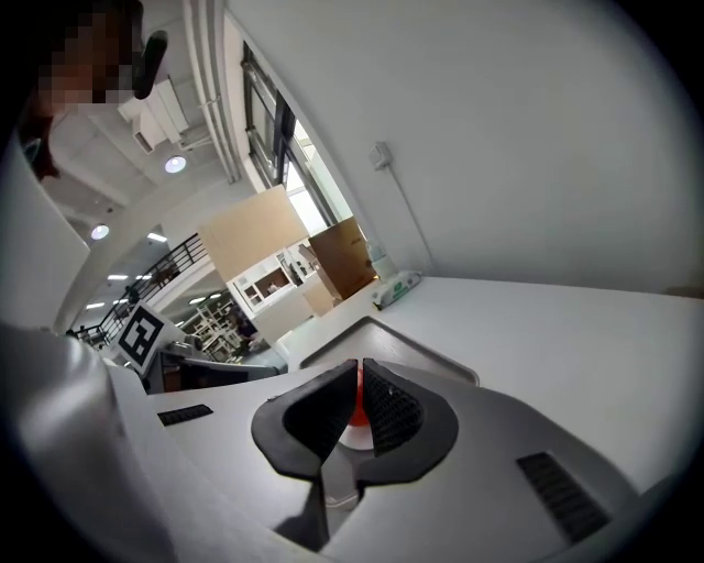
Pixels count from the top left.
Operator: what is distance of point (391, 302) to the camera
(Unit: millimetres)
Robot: 555 millimeters.
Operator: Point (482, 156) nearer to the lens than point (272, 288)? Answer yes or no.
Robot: Yes.
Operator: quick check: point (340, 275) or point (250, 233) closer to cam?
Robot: Point (340, 275).
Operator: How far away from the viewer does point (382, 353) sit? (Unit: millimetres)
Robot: 346 millimeters.
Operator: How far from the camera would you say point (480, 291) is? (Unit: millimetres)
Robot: 363 millimeters.
